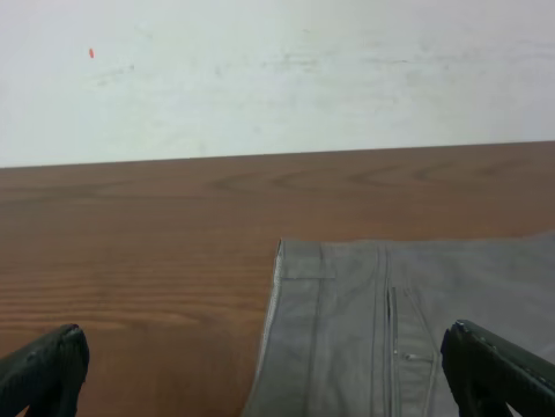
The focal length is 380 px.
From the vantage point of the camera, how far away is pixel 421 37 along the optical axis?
0.531 meters

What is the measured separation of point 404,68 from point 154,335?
485 millimetres

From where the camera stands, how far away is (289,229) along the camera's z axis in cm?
42.4

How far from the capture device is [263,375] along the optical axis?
0.271 m

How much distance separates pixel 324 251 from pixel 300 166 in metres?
0.202

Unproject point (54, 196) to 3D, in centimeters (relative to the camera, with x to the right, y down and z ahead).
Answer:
(-29.5, -1.6, 48.6)

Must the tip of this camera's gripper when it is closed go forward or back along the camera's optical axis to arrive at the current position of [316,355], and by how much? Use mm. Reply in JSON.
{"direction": "forward", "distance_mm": 191}

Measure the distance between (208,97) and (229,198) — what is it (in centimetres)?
16.0

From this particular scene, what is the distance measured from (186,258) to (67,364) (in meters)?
0.300

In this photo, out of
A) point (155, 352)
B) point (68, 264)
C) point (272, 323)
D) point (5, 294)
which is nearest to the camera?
point (155, 352)

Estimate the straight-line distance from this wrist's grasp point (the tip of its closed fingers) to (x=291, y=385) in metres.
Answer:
0.193

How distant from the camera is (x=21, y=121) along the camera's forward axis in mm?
520

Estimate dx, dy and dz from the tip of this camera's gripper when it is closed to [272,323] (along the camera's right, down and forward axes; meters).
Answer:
(-0.001, 0.062, 0.216)

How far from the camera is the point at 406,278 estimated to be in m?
0.355

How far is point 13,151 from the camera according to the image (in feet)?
1.773

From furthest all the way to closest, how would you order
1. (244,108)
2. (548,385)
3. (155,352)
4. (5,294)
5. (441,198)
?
(244,108)
(441,198)
(5,294)
(155,352)
(548,385)

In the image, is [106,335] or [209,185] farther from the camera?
[209,185]

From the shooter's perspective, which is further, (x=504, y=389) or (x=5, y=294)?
(x=5, y=294)

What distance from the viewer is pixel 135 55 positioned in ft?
1.628

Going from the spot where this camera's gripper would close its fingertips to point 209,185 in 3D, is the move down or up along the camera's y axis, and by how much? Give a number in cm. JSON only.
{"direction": "up", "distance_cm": 6.5}

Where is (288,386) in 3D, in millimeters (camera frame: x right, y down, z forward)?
(8, 125, 264)

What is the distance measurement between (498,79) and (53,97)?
651 millimetres

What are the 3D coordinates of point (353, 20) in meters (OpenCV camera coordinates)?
(0.102, -0.254, 0.509)

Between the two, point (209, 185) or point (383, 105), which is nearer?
point (209, 185)

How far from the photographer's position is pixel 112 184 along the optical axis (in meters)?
0.513

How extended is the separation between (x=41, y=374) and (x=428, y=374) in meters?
0.264

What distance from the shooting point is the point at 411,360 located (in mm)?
279
